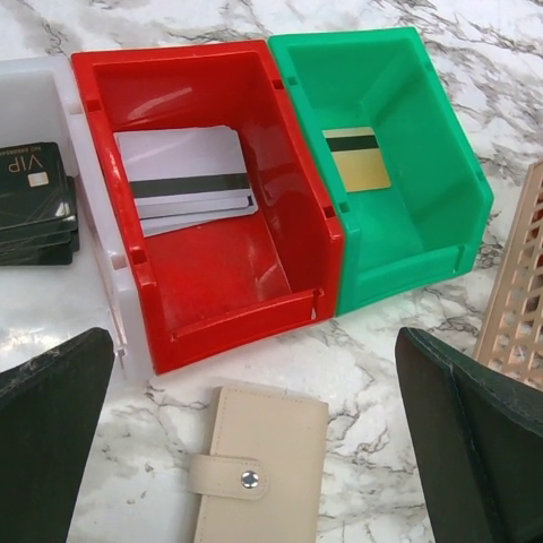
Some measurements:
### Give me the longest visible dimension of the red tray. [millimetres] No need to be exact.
180 mm or so.

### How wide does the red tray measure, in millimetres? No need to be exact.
Probably around 119 mm.

